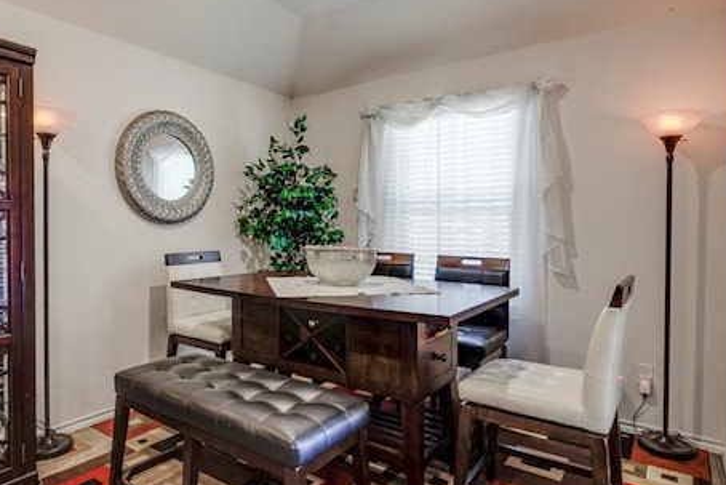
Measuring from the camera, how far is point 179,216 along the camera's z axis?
3.42 m

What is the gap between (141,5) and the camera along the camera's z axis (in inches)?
113

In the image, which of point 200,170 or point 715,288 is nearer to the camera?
point 715,288

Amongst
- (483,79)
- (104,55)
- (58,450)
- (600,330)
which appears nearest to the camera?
(600,330)

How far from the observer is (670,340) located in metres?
3.07

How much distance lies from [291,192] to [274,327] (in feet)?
5.24

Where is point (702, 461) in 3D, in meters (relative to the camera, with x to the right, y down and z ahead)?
(1.75, 1.14, 2.80)

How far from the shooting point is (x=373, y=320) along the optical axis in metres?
2.07

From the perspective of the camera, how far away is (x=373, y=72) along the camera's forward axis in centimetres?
398

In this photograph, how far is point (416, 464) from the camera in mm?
2075

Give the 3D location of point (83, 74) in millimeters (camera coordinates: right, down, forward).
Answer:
(-1722, -1036, 2806)

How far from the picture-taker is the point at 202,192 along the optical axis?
3604 mm

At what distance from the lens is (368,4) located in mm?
3420

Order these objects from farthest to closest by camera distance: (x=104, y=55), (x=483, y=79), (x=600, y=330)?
1. (x=483, y=79)
2. (x=104, y=55)
3. (x=600, y=330)

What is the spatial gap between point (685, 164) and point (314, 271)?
2.19 metres

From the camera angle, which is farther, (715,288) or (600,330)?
(715,288)

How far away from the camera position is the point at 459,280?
326 cm

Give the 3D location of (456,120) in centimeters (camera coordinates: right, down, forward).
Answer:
(67, -90, 369)

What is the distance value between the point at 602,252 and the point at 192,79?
3.05 meters

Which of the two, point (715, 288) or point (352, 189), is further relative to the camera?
point (352, 189)

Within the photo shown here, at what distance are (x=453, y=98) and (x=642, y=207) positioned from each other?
55.3 inches

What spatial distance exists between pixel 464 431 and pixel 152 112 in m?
2.75

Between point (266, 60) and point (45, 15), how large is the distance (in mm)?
1680
